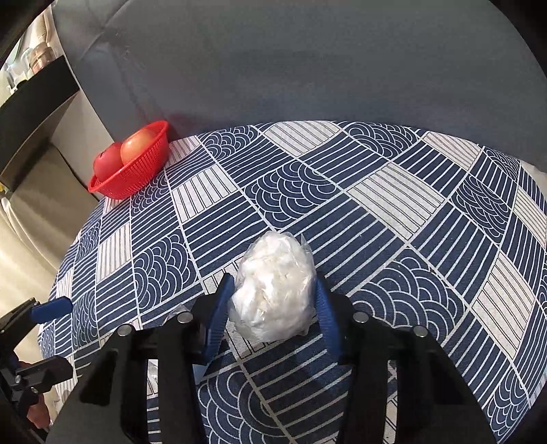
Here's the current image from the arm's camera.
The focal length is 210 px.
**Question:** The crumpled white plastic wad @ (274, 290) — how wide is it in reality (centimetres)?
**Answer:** Approx. 4.1cm

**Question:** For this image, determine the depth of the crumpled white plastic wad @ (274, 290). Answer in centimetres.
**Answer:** Approx. 9.6cm

